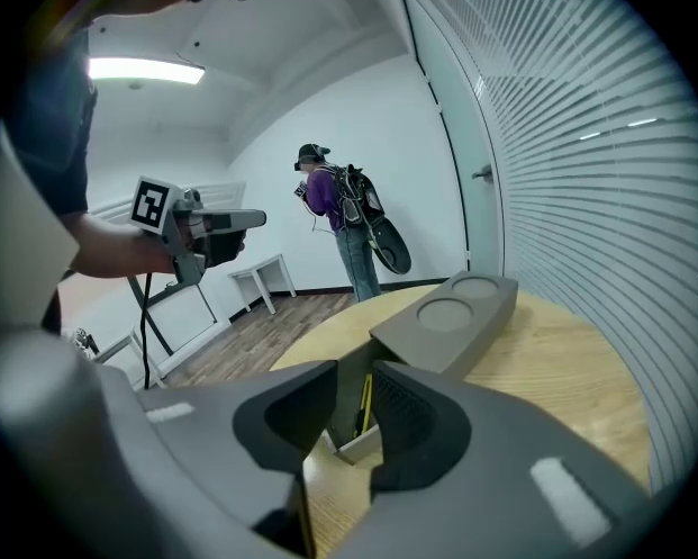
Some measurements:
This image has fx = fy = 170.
**Find the box and give the pixel.**
450,321

**Which sits further from the lens, the surface at 266,251 or the surface at 406,359?**
The surface at 266,251

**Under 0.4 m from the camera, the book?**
Not in the image

